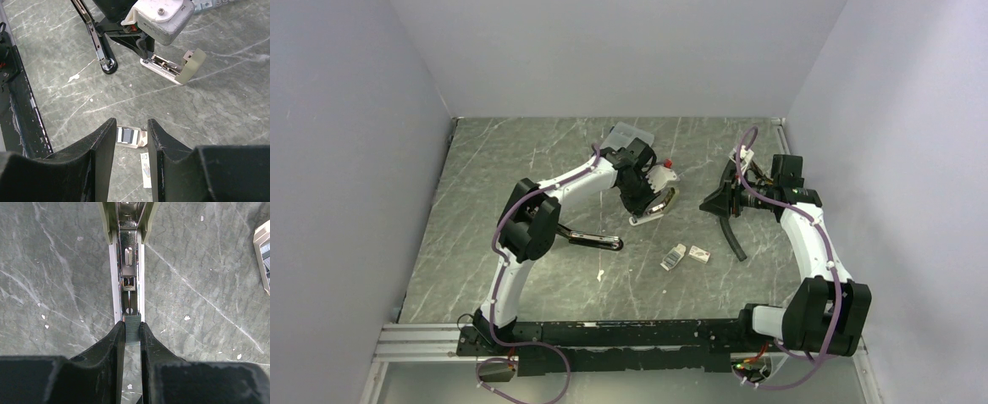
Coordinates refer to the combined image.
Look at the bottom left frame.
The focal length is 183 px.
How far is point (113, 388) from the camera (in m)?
0.078
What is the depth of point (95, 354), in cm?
8.1
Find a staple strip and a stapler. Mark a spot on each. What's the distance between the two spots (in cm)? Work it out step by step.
Staple strip: at (133, 332), depth ≈ 14.3 cm
Stapler: at (129, 265), depth ≈ 12.5 cm
Gap across the image ≈ 4.9 cm
Depth gap = 14.3 - 12.5 = 1.8 cm
Straight-line distance = √(gap across the image² + depth gap²) = √(4.9² + 1.8²) = 5.2 cm
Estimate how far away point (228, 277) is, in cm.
18.5
